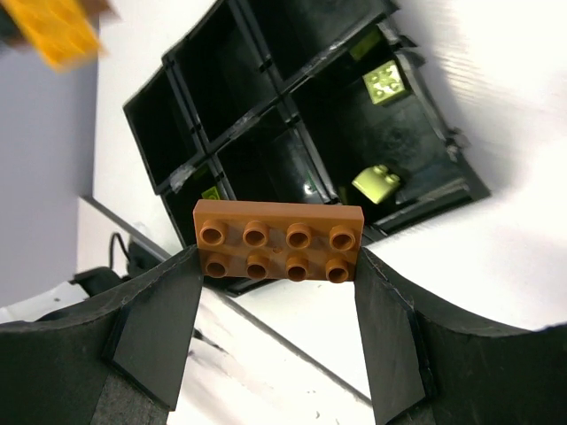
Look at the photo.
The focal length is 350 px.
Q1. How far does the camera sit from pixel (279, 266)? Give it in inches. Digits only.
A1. 5.5

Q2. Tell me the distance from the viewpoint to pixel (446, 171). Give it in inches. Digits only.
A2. 13.5

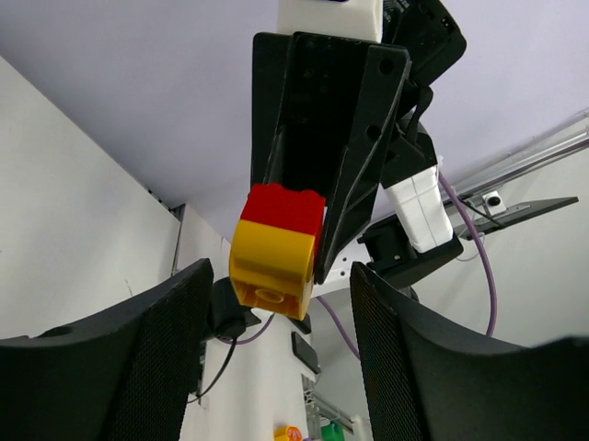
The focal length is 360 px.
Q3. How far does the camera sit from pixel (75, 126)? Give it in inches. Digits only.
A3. 23.6

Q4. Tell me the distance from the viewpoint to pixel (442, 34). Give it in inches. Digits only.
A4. 10.0

